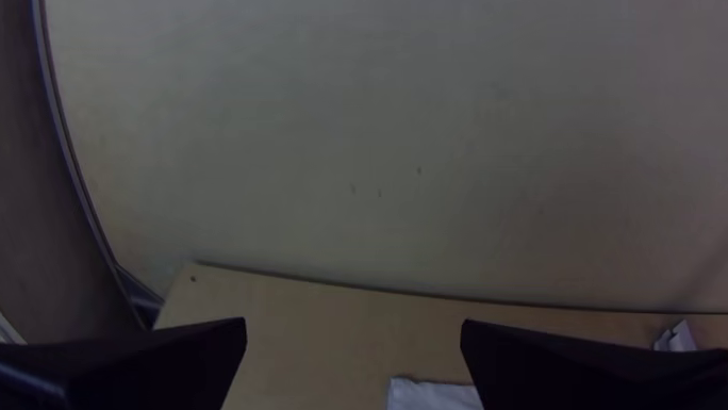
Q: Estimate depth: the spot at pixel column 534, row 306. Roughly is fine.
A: Approx. 49cm.
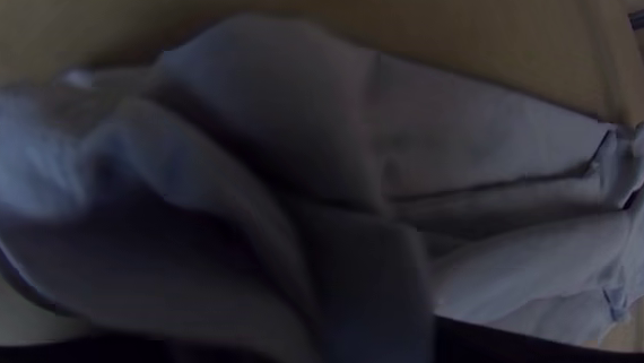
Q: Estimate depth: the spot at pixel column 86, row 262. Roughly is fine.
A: Approx. 7cm.
